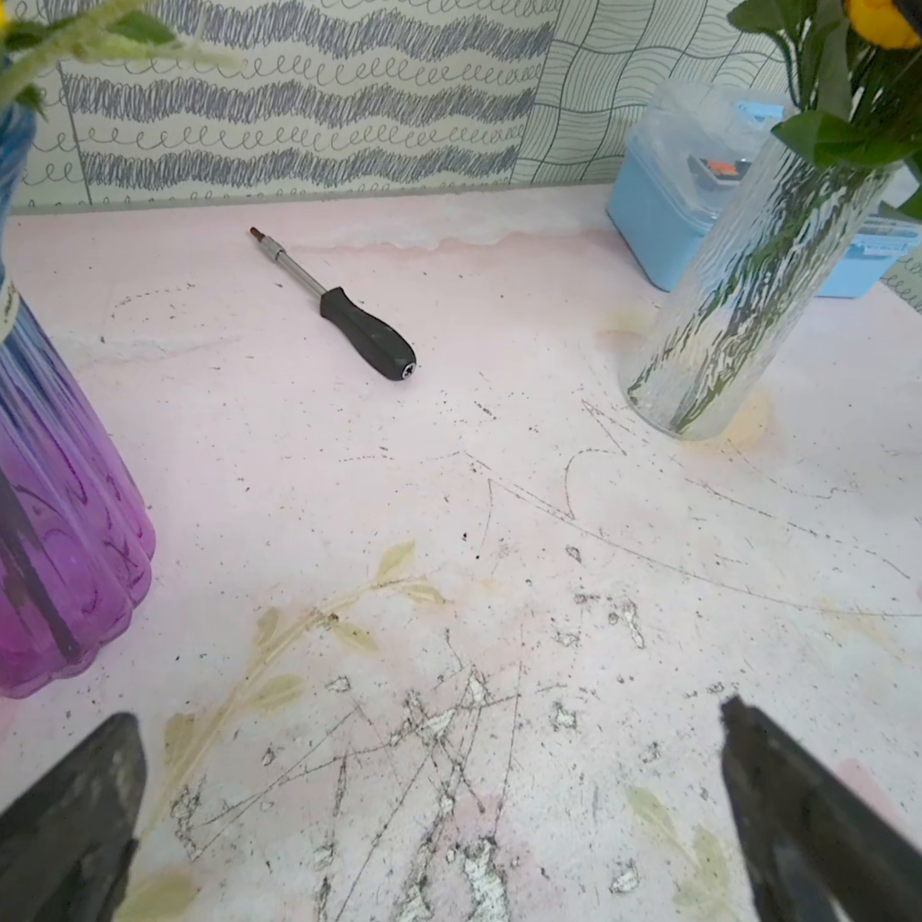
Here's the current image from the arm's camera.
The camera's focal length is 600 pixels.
Specify the displacement of the fingertips to the stem at (49, 47), resolved along the gripper's left-right, up-down and forward-back axes.
(A) 8.1 cm to the left, then 9.3 cm down, then 8.2 cm forward
(B) 8.1 cm to the right, then 9.3 cm up, then 8.2 cm forward
(C) 8.1 cm to the left, then 9.3 cm up, then 8.2 cm forward
(D) 8.1 cm to the right, then 9.3 cm down, then 8.2 cm forward
(C)
The leaf at (282, 689) sideways from the fingers: how far?
(A) 7.0 cm to the right
(B) 7.0 cm to the left
(B)
Could you work out how far sideways the hand has to go to line up with the screwdriver?
(A) 3.8 cm to the left
(B) 3.8 cm to the right
(A)
What's the depth to the screwdriver?
(A) 23.5 cm
(B) 13.5 cm
(C) 41.0 cm
(D) 7.8 cm
(C)
How far in the gripper's pointing direction does the leaf at (282, 689) lie beyond the fingertips?
(A) 28.0 cm
(B) 13.1 cm
(C) 6.1 cm
(B)
